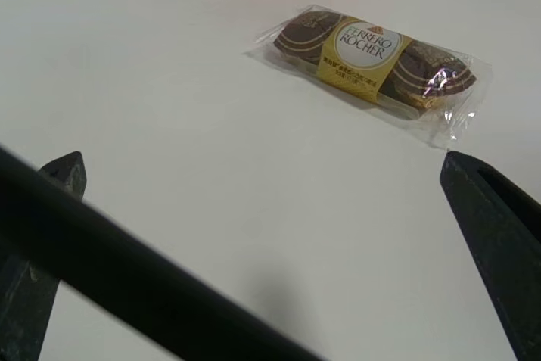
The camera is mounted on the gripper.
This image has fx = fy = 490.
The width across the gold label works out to 4.0 cm.
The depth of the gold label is 26.9 cm.
